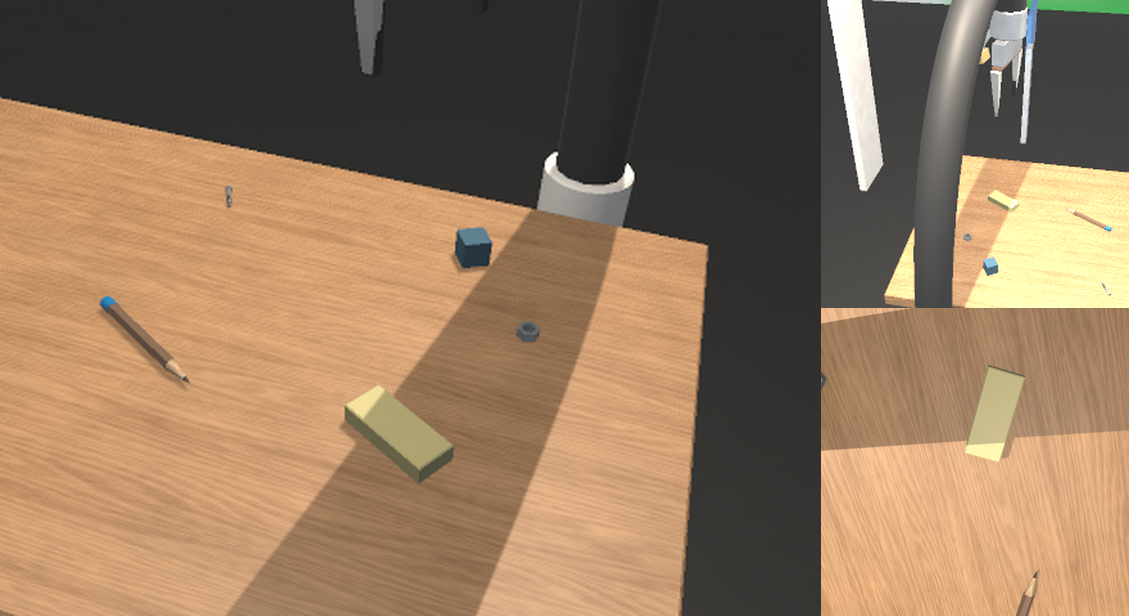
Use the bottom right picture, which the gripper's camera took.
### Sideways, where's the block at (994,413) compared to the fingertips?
0.2 in to the right

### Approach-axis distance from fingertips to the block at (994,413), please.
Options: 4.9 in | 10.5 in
10.5 in

